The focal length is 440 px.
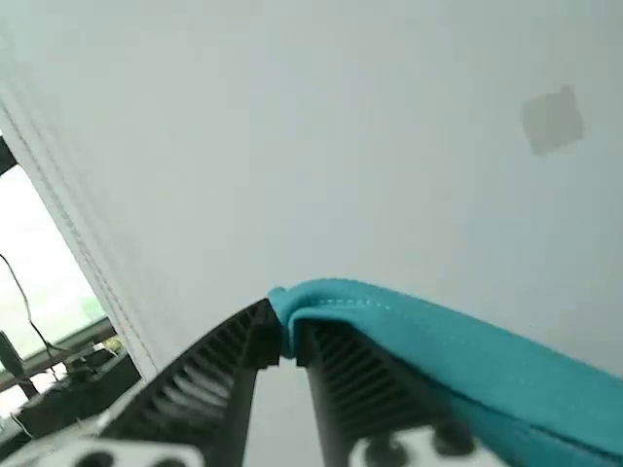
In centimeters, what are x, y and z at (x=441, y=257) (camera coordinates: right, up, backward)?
(16.3, -2.9, -54.5)

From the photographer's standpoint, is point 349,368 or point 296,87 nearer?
point 349,368

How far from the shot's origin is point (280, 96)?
0.540 metres

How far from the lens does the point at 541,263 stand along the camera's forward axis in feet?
1.760

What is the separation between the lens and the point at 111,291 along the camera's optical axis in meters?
0.591

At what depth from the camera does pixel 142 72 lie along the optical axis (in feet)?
1.816

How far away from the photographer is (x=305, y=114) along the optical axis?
1.771 feet

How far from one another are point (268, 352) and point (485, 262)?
18.87 inches

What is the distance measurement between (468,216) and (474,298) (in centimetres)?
10.2

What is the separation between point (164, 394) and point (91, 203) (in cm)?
55.6

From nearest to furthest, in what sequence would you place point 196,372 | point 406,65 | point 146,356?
1. point 196,372
2. point 406,65
3. point 146,356

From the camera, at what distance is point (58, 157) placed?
22.70 inches

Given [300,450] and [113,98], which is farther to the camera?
[300,450]

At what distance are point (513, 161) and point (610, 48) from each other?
16.5cm

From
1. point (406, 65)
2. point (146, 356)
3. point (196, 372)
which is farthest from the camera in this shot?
point (146, 356)

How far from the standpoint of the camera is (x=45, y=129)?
1.880 ft

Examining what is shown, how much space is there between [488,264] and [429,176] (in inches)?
5.12

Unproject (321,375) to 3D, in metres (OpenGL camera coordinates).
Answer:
(0.003, -0.033, -0.103)

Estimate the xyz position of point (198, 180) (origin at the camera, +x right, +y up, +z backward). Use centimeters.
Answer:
(-14.3, 6.9, -56.2)

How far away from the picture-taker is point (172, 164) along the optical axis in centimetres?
56.3

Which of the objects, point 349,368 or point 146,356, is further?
point 146,356

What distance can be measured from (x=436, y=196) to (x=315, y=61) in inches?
8.61

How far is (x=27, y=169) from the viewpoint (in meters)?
0.580
